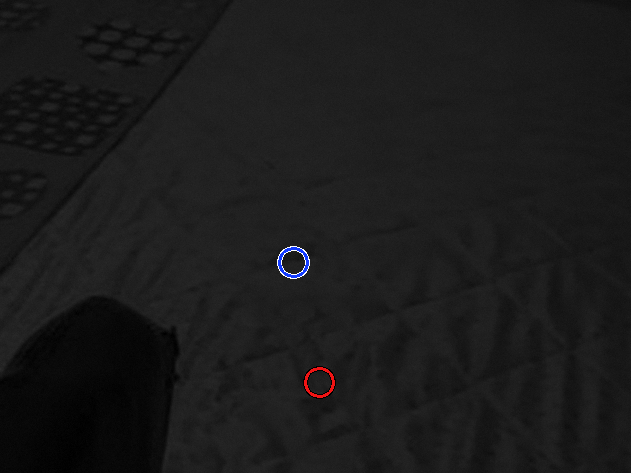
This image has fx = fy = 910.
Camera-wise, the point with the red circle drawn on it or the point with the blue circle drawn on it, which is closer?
the point with the red circle drawn on it
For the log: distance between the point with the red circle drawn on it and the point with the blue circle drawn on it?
around 13.6 cm
